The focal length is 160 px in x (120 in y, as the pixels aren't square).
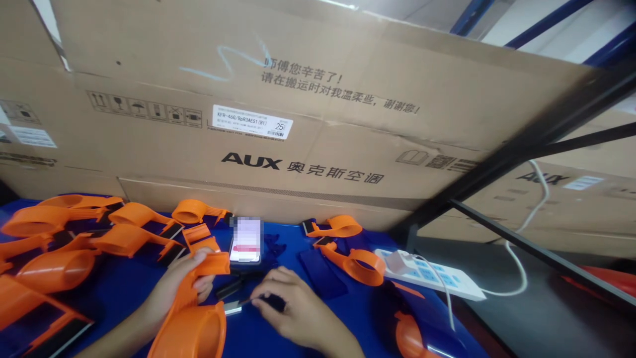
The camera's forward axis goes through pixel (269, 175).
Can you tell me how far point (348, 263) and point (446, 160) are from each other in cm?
38.8

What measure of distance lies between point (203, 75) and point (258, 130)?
5.35 inches

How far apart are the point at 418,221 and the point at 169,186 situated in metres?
0.721

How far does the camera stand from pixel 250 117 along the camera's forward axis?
28.9 centimetres

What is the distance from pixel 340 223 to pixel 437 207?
262 millimetres

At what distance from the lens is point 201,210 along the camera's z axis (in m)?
0.437

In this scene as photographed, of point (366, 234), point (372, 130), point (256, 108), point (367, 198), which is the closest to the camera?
point (256, 108)

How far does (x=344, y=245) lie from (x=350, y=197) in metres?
0.191

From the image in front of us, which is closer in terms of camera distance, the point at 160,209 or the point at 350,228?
the point at 350,228

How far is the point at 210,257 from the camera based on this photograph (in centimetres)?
24.1

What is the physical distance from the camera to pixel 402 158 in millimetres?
352

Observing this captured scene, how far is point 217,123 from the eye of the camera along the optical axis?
11.58 inches

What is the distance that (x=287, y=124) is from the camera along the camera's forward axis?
29.8cm

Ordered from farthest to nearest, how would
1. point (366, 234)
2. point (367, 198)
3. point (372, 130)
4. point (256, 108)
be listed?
point (366, 234)
point (367, 198)
point (372, 130)
point (256, 108)

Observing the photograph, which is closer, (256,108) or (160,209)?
(256,108)

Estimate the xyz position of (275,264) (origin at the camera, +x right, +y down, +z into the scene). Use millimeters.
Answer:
(13, 270, 364)

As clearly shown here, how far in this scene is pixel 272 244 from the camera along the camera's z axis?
424mm

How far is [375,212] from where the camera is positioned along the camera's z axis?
0.480m

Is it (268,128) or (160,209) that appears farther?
(160,209)

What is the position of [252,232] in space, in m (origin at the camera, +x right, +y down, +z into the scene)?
(-0.051, 0.221, 0.469)

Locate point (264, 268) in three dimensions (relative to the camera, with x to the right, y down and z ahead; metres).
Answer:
(-0.011, 0.274, 0.355)

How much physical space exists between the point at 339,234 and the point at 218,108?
0.521m

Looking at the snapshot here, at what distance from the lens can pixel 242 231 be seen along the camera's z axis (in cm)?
47.3
